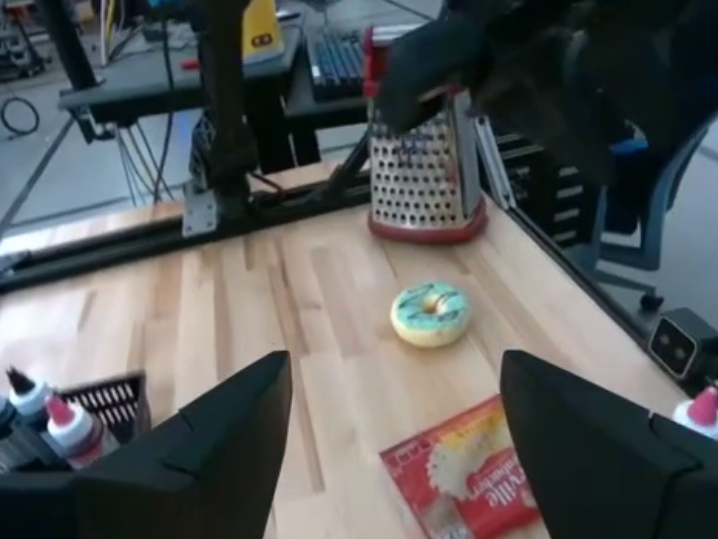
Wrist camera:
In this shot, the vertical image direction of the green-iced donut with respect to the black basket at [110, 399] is up.
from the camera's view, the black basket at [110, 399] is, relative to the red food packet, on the left.
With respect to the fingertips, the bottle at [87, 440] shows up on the left side of the frame.
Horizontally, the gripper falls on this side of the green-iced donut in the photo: left
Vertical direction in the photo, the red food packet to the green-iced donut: up.
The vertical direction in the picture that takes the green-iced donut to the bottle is down.
